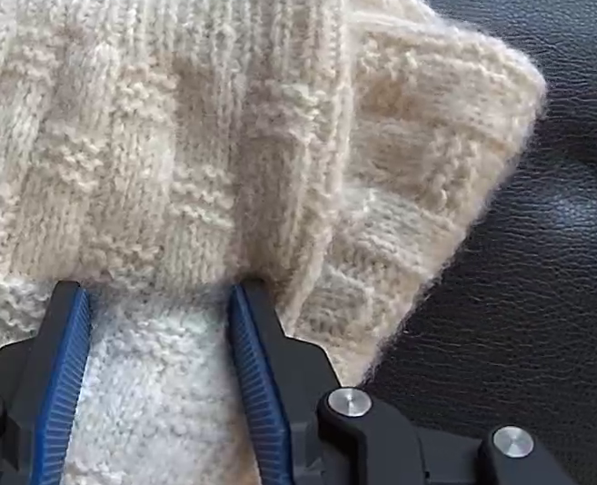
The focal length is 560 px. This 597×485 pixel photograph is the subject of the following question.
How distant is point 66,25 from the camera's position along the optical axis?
11.6cm

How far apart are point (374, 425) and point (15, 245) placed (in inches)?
3.26

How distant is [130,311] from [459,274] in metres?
0.089

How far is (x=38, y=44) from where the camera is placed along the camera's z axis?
116mm

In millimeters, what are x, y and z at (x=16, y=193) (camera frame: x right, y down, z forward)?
(-61, -10, 112)

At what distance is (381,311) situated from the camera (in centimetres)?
12.4

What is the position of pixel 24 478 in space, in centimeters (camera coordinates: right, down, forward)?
(-3.6, 3.5, 6.8)

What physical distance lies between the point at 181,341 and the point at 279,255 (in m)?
0.027

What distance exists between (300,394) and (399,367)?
0.208ft

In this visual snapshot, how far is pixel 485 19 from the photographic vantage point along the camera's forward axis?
0.167m

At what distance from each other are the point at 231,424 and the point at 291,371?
2.2 centimetres

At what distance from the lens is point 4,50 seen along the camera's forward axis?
0.116 metres

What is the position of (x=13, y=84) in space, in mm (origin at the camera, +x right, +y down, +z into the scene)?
(-66, -36, 114)

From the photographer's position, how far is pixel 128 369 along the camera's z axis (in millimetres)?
110

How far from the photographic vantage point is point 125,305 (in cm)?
11.4

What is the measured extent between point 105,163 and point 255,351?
0.052 metres

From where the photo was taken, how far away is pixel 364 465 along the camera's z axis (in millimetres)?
75

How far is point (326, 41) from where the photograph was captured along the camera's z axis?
0.113m
